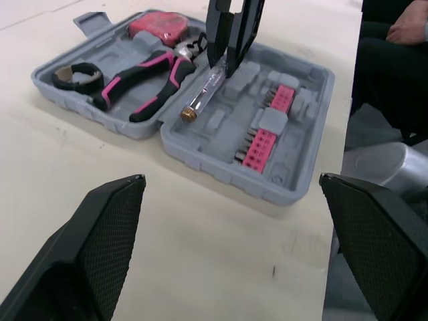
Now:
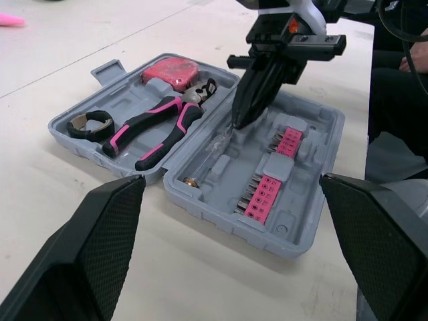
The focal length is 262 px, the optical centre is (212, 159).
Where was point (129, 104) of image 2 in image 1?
[116, 58]
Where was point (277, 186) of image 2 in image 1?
[273, 139]
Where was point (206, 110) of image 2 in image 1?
[199, 65]
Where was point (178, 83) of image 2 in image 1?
[167, 37]
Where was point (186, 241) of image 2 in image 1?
[186, 191]
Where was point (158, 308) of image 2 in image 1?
[162, 252]
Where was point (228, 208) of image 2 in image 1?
[226, 159]
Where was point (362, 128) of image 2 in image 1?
[349, 88]
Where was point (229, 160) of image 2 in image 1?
[224, 115]
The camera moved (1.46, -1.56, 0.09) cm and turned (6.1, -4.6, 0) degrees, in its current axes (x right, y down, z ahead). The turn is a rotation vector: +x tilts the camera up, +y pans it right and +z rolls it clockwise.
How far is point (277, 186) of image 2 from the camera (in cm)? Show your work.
Match in image 1: (273, 139)
Lens distortion: small
With the camera's turn undone = (273, 139) rotated by (-6.1, 4.6, 0) degrees = (295, 167)
Parallax in y = 167 - 186 = -19 px
Pixels from centre = 167 - 159 = 8 px
Depth = (focal length × move down - pixels from centre × move ahead) / parallax = (262 × (-1.56) - 8 × 0.09) / (-19) = (-408.72 - 0.72) / (-19) = -409.44 / (-19) = 21.5 cm
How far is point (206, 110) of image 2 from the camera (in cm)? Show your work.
Match in image 1: (199, 65)
Lens distortion: small
With the camera's turn undone = (199, 65) rotated by (-6.1, 4.6, 0) degrees = (220, 96)
Parallax in x = 220 - 206 = 14 px
Pixels from centre = 220 - 212 = 8 px
Depth = (focal length × move right - pixels from centre × move ahead) / parallax = (262 × 1.46 - 8 × 0.09) / 14 = (382.52 - 0.72) / 14 = 381.8 / 14 = 27.3 cm
